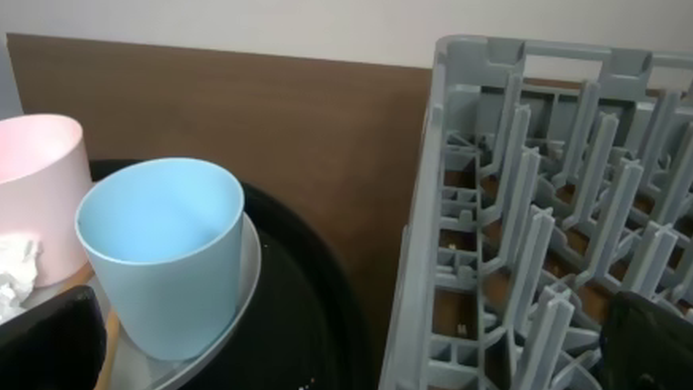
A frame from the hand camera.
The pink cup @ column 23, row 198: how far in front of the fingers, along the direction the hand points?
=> around 15.5 cm
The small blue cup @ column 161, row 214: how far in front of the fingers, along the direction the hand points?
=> around 16.0 cm
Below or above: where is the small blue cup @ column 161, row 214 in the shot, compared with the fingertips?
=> above
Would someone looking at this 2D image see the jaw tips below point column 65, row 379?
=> no
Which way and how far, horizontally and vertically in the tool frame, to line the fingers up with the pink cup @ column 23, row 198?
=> left 16.9 cm / down 7.4 cm
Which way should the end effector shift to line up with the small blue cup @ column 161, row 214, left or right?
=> left
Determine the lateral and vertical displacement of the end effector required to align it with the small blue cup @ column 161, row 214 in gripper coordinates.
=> left 10.0 cm / down 8.7 cm
